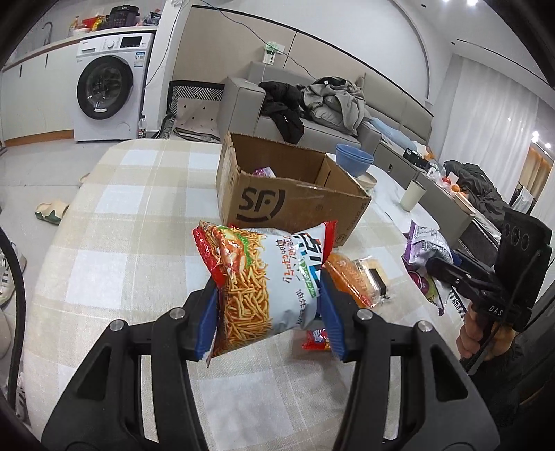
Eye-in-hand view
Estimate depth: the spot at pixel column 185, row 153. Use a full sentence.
From where the picture was taken, the spot at pixel column 185, row 153 is about 0.463 m away.
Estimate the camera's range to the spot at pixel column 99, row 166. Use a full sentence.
The camera is separated from the spot at pixel column 99, row 166 by 0.338 m.
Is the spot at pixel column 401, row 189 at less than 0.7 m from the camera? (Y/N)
N
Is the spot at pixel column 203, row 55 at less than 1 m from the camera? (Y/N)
N
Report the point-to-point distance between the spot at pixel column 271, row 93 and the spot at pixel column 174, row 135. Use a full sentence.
As the crow flies, the spot at pixel column 271, row 93 to the spot at pixel column 174, row 135 is 0.862 m.
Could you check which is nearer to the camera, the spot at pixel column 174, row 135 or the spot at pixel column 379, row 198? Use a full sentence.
Out of the spot at pixel column 174, row 135 and the spot at pixel column 379, row 198, closest to the camera is the spot at pixel column 379, row 198.
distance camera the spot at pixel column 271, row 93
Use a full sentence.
From where the picture was taken, the spot at pixel column 271, row 93 is about 1.332 m away.
